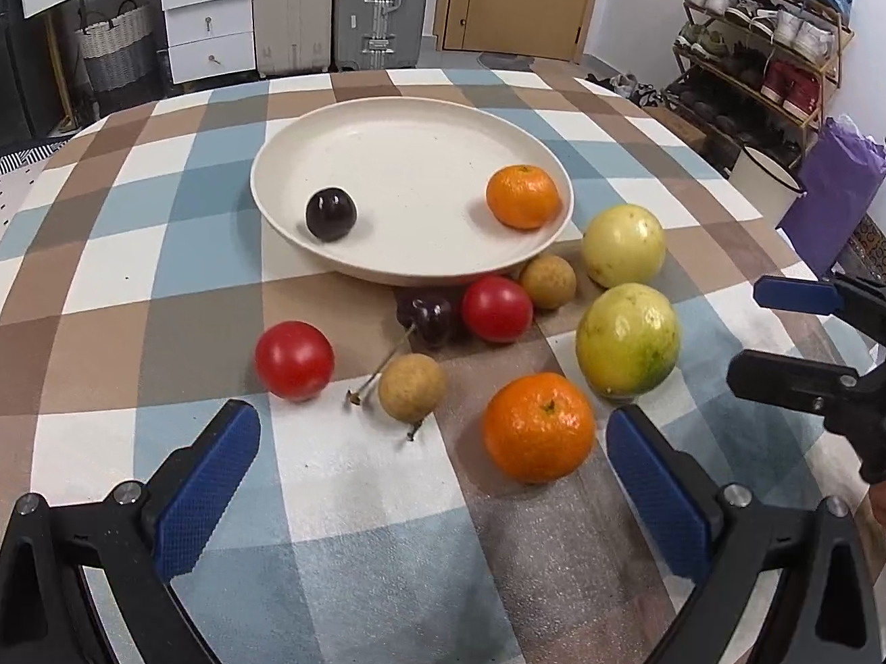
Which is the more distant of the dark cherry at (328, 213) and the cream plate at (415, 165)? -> The cream plate
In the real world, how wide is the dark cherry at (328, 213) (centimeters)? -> 2.9 centimeters
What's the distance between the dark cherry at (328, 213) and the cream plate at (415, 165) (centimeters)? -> 10.0 centimeters
